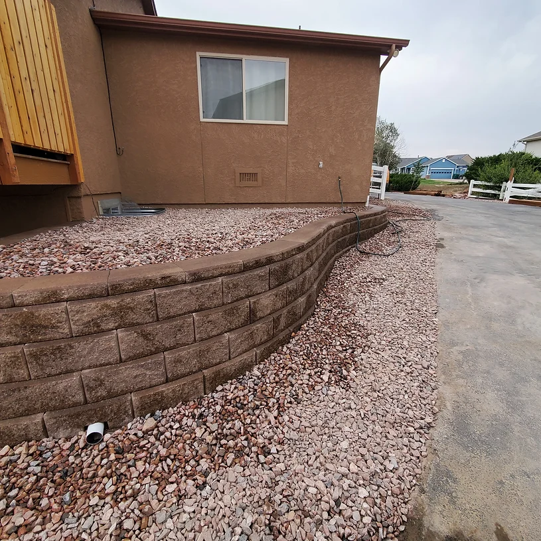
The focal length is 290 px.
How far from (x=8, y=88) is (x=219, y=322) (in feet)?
9.31

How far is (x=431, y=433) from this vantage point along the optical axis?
189cm

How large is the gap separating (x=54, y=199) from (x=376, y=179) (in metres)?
9.51

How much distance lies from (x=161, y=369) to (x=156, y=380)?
0.25 feet

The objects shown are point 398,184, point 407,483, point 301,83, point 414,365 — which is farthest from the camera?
point 398,184

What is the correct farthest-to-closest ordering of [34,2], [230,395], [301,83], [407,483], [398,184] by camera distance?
[398,184], [301,83], [34,2], [230,395], [407,483]

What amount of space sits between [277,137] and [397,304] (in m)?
4.40

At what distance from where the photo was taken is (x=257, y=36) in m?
5.47

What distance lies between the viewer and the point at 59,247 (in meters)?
2.46

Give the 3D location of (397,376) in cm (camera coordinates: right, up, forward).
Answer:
(102, -85, 237)

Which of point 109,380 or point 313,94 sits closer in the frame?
point 109,380

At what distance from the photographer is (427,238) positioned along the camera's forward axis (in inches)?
239

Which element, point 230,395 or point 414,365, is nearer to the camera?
point 230,395

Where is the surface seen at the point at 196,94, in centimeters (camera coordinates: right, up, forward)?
(-143, 337, 564)

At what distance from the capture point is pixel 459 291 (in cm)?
378

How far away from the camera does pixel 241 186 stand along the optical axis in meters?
6.25

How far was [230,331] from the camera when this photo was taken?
2119mm

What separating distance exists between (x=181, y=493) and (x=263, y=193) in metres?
5.64

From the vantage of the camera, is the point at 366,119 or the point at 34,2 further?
the point at 366,119

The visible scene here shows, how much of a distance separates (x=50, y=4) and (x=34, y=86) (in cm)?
123

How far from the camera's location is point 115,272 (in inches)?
71.4

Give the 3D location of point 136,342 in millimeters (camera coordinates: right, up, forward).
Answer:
(-799, -431, 1753)

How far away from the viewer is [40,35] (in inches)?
123
